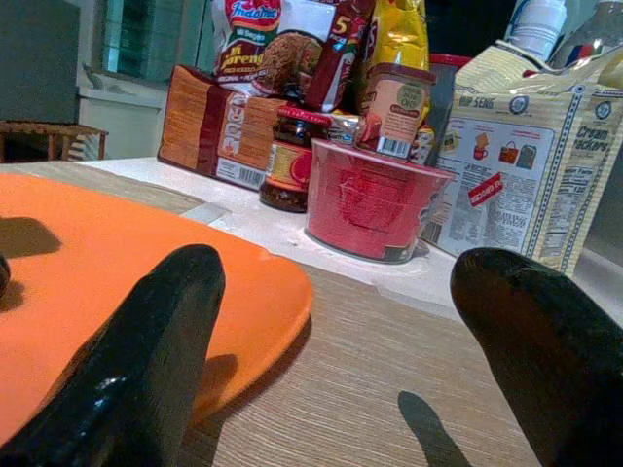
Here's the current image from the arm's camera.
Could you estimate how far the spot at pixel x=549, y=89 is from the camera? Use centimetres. 33.3 cm.
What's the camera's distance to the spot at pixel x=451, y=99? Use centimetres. 42.2 cm.
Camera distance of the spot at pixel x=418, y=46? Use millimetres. 433 mm.
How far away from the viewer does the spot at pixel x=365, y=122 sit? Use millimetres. 367 mm.
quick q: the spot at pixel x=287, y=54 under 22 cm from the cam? No.
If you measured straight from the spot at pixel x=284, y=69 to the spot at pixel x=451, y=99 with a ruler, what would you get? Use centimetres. 19.1 cm.
